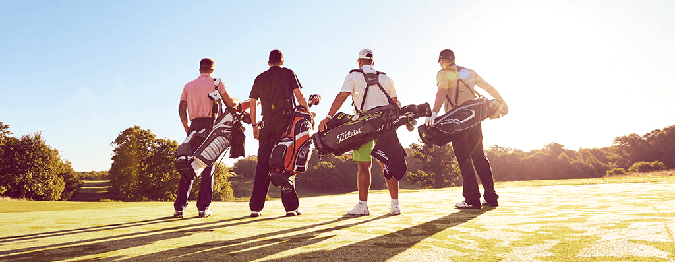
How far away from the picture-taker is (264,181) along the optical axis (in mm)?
4879

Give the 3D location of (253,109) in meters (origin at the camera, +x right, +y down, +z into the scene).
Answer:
(-1.27, -0.32, 5.00)

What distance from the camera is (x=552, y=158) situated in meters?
59.2

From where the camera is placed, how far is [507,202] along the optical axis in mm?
5816

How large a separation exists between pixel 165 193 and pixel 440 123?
41002 mm

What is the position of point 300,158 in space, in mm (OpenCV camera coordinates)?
(-477, 361, 4320)

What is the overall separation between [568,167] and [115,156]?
66.1 metres

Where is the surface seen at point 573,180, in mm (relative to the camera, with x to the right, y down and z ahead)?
(13342, 2791, 18703)

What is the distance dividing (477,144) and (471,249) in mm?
3132

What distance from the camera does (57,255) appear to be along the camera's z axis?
2299mm

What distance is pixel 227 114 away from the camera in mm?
5105

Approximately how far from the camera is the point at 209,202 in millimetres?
5141

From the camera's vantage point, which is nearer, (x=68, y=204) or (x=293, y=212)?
(x=293, y=212)

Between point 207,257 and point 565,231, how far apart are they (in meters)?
2.83

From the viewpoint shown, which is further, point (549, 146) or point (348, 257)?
point (549, 146)

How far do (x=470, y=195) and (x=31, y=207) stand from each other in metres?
11.9

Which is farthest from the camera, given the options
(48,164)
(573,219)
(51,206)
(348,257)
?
(48,164)

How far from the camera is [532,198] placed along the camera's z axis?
6555 millimetres

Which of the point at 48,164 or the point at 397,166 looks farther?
the point at 48,164

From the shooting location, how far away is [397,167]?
442 centimetres

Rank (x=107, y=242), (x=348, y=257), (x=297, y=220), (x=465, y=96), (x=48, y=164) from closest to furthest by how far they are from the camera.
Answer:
(x=348, y=257) → (x=107, y=242) → (x=297, y=220) → (x=465, y=96) → (x=48, y=164)

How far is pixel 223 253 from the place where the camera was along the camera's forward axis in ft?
7.37

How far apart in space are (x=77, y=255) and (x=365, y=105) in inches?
138
